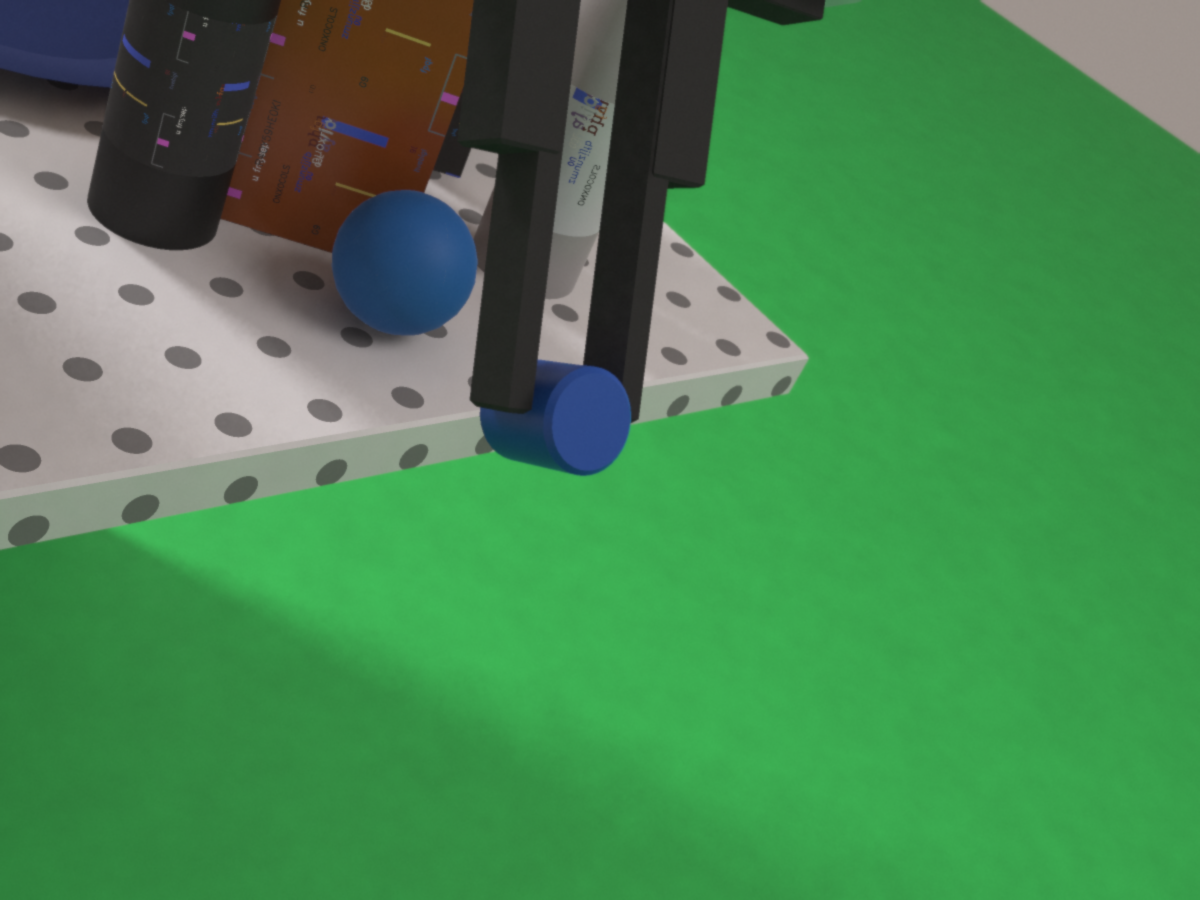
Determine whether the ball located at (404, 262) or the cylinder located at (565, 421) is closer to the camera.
the cylinder
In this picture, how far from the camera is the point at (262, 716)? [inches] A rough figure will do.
59in
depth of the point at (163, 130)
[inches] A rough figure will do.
25in
